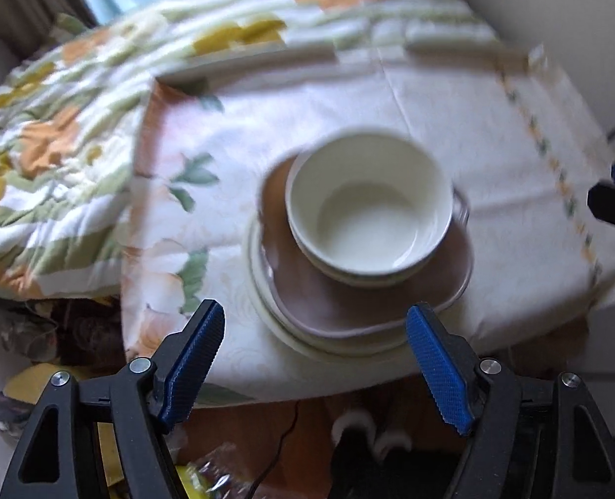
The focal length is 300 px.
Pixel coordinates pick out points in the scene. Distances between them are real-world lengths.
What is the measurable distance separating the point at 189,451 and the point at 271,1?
4.897 feet

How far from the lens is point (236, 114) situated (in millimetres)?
351

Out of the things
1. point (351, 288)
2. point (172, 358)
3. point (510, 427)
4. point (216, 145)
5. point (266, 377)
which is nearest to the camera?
point (510, 427)

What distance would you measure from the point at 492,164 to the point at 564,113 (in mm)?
198

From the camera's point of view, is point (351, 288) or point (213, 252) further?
point (213, 252)

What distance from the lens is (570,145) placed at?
319 millimetres

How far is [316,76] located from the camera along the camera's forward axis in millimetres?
358

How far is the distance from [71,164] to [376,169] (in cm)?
75.8

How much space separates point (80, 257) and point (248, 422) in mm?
695

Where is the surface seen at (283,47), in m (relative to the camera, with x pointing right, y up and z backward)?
(-0.035, 0.271, -0.342)

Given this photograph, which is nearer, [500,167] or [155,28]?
[500,167]

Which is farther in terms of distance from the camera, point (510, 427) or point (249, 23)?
point (249, 23)

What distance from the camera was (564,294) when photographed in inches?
10.28

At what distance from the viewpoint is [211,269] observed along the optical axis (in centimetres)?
29.4

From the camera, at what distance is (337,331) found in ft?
0.62

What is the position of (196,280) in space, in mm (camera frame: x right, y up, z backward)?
(-112, -32, -291)

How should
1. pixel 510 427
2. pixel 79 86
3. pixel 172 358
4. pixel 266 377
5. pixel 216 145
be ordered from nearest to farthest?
1. pixel 510 427
2. pixel 172 358
3. pixel 266 377
4. pixel 216 145
5. pixel 79 86

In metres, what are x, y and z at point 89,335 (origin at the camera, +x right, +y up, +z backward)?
(-0.792, -0.326, -0.865)

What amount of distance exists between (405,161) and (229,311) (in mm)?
206

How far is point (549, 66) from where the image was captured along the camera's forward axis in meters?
0.30

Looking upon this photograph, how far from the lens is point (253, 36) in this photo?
2.116 ft

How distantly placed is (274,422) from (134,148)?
2.843ft

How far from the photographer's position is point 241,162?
1.080 feet
